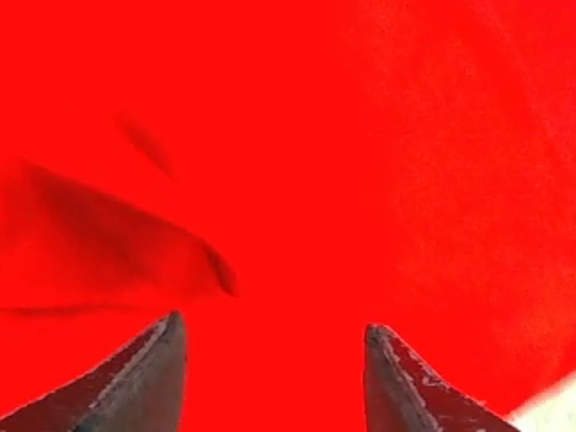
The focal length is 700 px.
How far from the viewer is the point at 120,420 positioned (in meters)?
0.097

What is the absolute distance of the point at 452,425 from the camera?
0.290 ft

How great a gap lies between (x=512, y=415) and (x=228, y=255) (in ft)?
0.549

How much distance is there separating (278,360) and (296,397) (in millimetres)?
17

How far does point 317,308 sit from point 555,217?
146 mm

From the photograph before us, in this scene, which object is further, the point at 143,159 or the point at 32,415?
the point at 143,159

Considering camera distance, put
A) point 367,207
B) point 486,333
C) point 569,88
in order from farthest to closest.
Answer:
1. point 569,88
2. point 486,333
3. point 367,207

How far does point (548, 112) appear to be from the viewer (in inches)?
13.84

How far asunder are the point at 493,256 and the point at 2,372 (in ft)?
0.718

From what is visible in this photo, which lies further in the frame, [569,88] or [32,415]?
[569,88]

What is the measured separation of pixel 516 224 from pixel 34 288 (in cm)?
22.2

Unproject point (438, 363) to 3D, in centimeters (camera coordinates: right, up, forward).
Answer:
(6.7, -6.6, 30.8)

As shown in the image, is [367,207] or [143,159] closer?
[143,159]

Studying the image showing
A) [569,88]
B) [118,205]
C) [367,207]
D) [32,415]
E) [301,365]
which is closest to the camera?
[32,415]

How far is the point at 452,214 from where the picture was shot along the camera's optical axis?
318mm

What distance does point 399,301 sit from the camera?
300 millimetres

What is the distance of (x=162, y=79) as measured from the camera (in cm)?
25.6

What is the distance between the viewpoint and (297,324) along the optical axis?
0.899 feet

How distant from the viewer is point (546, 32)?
0.355 m

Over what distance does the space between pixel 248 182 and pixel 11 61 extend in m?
0.092

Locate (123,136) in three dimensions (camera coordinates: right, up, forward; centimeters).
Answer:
(-5.8, 2.8, 24.7)

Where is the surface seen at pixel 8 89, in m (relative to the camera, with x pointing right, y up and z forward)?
(-0.091, 0.041, 0.230)

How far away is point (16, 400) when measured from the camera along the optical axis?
0.735 ft
